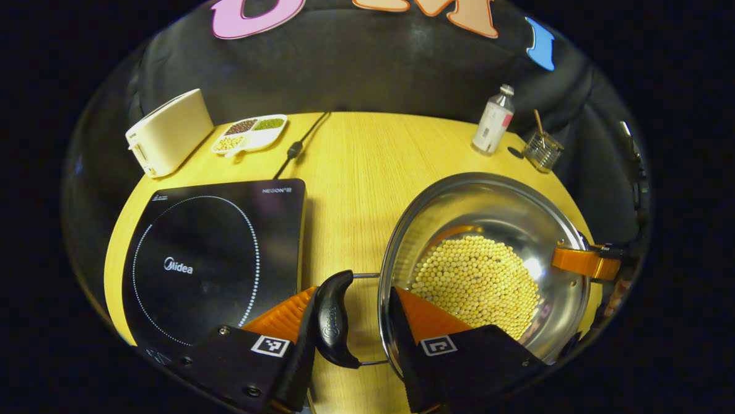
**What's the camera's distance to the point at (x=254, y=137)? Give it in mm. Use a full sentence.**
The point at (x=254, y=137) lies at roughly 343 millimeters from the camera.

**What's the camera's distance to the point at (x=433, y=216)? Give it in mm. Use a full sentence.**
The point at (x=433, y=216) lies at roughly 192 millimeters from the camera.

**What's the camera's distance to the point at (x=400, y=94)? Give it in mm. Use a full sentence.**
The point at (x=400, y=94) lies at roughly 426 millimeters from the camera.

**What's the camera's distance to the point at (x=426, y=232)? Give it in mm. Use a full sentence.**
The point at (x=426, y=232) lies at roughly 195 millimeters from the camera.

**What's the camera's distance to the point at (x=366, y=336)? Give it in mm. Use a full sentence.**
The point at (x=366, y=336) lies at roughly 154 millimeters from the camera.

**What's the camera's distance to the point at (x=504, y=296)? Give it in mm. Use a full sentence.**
The point at (x=504, y=296) lies at roughly 167 millimeters from the camera.

